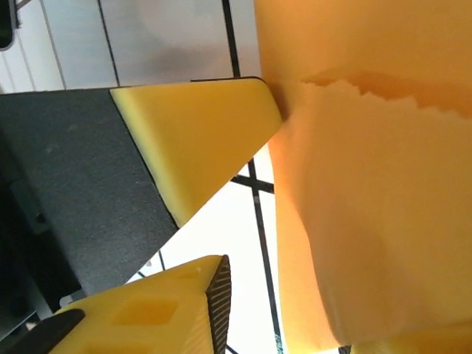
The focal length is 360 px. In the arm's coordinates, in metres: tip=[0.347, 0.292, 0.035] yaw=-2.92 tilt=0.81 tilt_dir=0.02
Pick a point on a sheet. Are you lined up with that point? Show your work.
Sheet: pixel (410, 54)
Spot straight below the gripper: (328, 240)
Error right in the image ≈ 0.020 m
Error up in the image ≈ 0.054 m
Image right, in the arm's axes = (cos(yaw), sin(yaw)) = (cos(-2.92), sin(-2.92)) = (-0.976, -0.220)
Image up, in the arm's axes = (-sin(yaw), cos(yaw)) = (0.220, -0.976)
Move = error right × image right + error up × image up = 0.020 × (-0.976, -0.220) + 0.054 × (0.220, -0.976) = (-0.008, -0.057) m
New position = tip + move = (0.347, 0.292) + (-0.008, -0.057) = (0.339, 0.235) m
Length of the move = √((-0.008)² + (-0.057)²) = 0.058 m
Lined up (within 0.02 m)? 0.058 ≥ 0.02, so no
